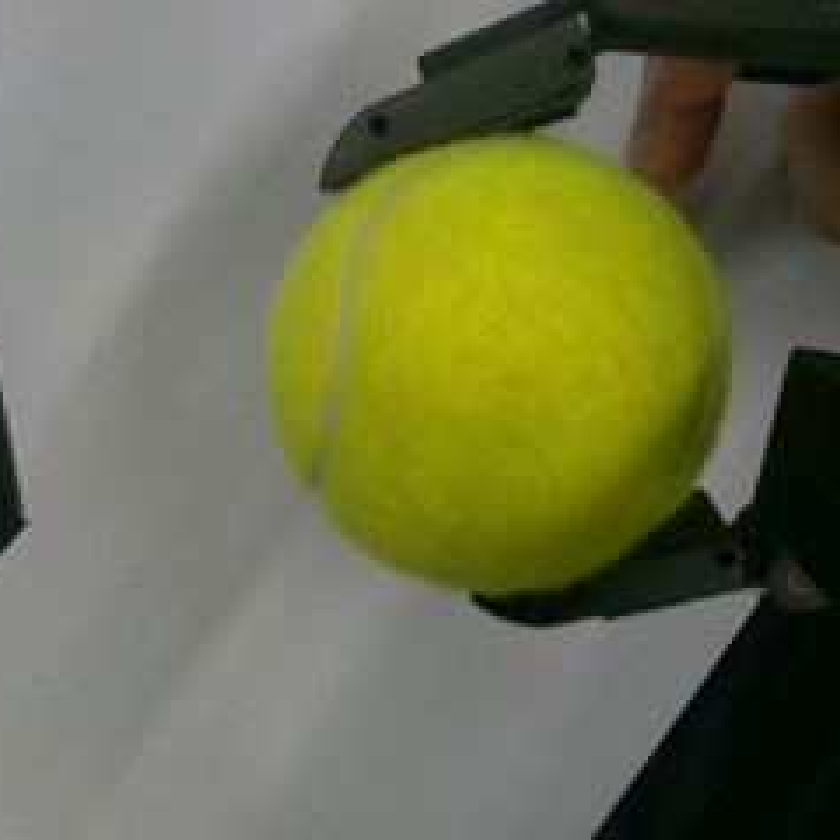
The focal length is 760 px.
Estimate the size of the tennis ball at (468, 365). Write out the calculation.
Physical size ≈ 6.2 cm
Edges: (267, 365), (726, 365)
Size in the image = 726 - 267 = 459 px
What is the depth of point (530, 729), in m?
0.21
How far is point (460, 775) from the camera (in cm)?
21.1
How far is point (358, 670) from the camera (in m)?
0.20
